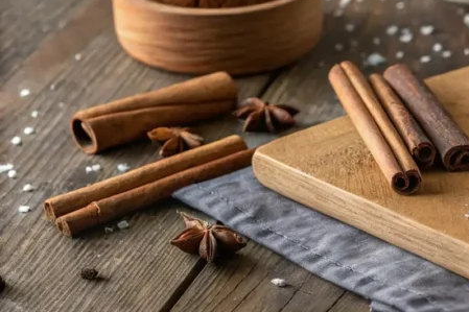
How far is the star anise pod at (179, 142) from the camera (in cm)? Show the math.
Edge pixels: (158, 152), (203, 137)
Actual size ≈ 1.9 cm
Size in the image = √((203 - 158)² + (152 - 137)²) = 47 px
Focal length ≈ 2640 px
Depth = focal length × actual size / size in the image = 2640 × 1.9 / 47 = 106.7 cm
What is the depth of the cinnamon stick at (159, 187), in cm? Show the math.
Edge pixels: (52, 221), (254, 149)
Actual size ≈ 8.3 cm
Size in the image = √((254 - 52)² + (221 - 149)²) = 214 px
Depth = focal length × actual size / size in the image = 2640 × 8.3 / 214 = 102.4 cm
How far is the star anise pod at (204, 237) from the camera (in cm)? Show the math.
Edge pixels: (183, 220), (247, 241)
Actual size ≈ 2.5 cm
Size in the image = √((247 - 183)² + (241 - 220)²) = 67 px
Depth = focal length × actual size / size in the image = 2640 × 2.5 / 67 = 98.5 cm
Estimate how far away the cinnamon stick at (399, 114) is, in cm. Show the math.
Edge pixels: (373, 73), (431, 166)
Actual size ≈ 4.3 cm
Size in the image = √((431 - 373)² + (166 - 73)²) = 110 px
Depth = focal length × actual size / size in the image = 2640 × 4.3 / 110 = 103.2 cm
